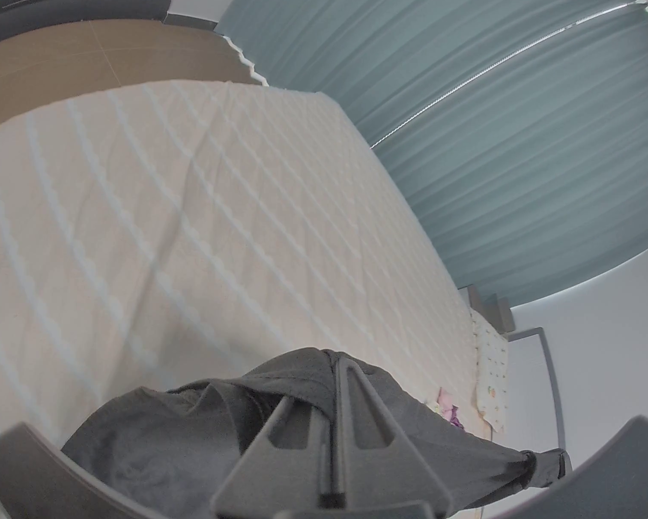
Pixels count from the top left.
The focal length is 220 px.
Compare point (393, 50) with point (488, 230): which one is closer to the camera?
Point (393, 50).
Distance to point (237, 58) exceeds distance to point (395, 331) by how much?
69 centimeters.
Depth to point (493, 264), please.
144 centimeters.
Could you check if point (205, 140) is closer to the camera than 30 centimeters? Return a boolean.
False
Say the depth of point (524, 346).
116 centimeters.
